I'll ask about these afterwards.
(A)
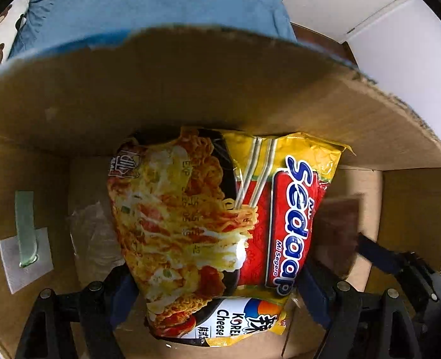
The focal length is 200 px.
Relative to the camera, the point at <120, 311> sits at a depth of 6.3 centimeters.
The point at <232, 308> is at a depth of 7.3 centimeters.
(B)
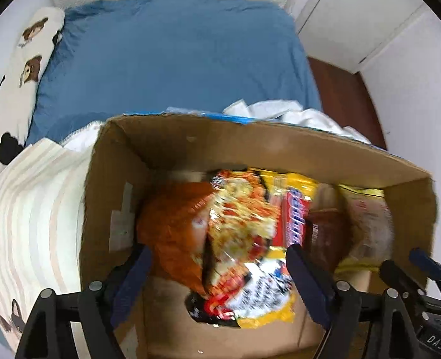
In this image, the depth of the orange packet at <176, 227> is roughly 14.3 centimeters.
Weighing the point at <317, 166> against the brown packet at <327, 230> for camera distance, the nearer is the point at <317, 166>.
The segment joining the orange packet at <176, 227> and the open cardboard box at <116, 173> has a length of 6.1 centimeters.
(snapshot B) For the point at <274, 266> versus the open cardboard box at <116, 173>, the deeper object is the point at <274, 266>.
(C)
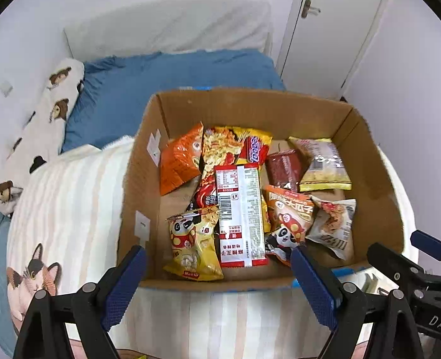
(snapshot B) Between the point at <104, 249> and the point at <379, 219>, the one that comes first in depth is the point at <104, 249>.
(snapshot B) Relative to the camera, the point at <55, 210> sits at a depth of 16.1 centimeters.
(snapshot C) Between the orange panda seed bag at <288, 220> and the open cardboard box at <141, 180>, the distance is 19.8 centimeters.
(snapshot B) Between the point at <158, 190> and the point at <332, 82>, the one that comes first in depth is the point at <158, 190>.
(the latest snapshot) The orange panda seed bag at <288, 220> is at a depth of 24.8 centimeters.
